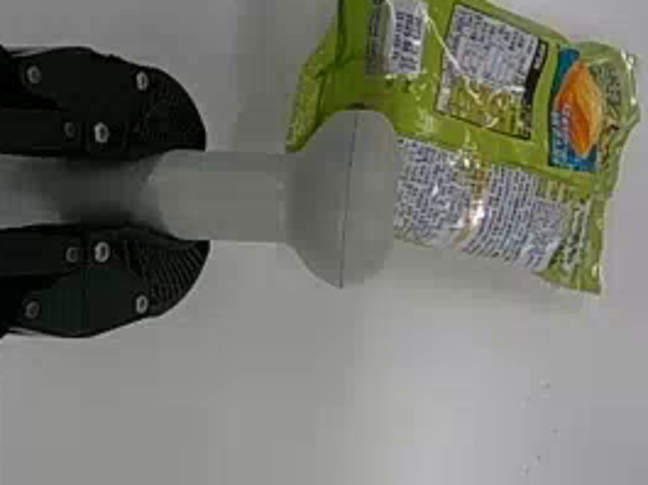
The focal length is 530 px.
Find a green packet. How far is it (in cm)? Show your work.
Location: (507, 99)
Edges: (431, 245), (500, 7)
Size in the image = √((500 − 431)² + (245 − 7)²) = 248 px
True size ≈ 13.5 cm
Distance = focal length × true size ÷ size in the image = 530 × 13.5 ÷ 248 = 28.9 cm
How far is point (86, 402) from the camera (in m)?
0.252
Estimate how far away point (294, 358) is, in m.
0.296
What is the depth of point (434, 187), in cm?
26.9
